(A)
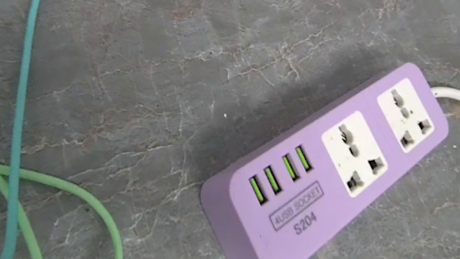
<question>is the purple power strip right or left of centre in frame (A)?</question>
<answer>right</answer>
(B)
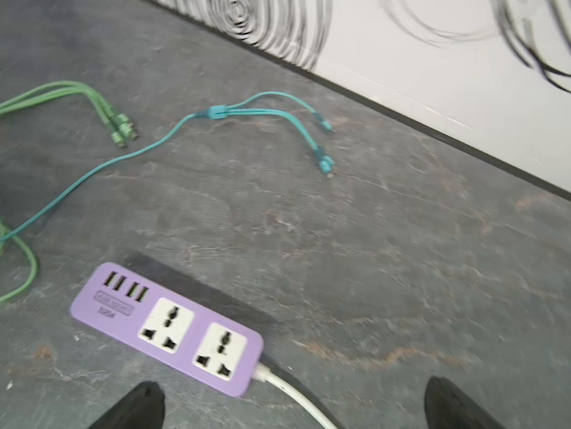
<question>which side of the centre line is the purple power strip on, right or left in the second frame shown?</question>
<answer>left</answer>
